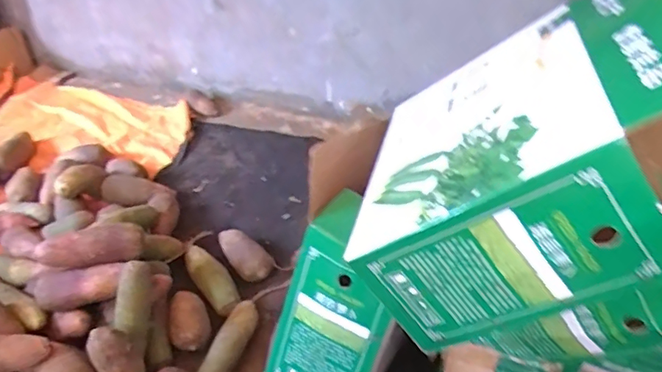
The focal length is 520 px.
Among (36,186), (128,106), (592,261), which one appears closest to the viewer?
(592,261)

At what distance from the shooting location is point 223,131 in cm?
144.0

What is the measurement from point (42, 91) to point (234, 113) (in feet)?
1.811

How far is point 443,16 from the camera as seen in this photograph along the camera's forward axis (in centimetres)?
120.4

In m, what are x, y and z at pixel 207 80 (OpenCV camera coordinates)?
(-0.360, -0.308, 1.514)

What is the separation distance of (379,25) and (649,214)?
0.972m

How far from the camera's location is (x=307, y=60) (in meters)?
1.396

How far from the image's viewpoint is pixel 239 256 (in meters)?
1.009

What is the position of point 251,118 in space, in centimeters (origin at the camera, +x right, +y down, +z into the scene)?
(-22.9, -19.3, 148.5)

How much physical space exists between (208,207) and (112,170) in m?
0.240

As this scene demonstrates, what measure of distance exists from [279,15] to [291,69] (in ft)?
0.531

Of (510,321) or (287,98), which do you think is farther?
(287,98)

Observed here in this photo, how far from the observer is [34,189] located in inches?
47.88

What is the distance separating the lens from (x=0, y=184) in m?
1.180

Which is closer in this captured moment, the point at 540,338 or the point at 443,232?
the point at 443,232

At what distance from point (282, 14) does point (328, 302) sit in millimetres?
902

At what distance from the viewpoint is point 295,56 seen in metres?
1.408

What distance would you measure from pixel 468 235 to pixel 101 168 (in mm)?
973

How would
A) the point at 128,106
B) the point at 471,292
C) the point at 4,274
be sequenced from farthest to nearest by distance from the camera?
the point at 128,106 > the point at 4,274 > the point at 471,292

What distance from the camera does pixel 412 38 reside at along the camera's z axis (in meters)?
1.260

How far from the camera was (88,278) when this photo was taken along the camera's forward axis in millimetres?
856

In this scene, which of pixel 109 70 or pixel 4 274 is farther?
pixel 109 70

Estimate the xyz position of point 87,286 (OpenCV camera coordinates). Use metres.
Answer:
(-0.402, 0.165, 0.855)
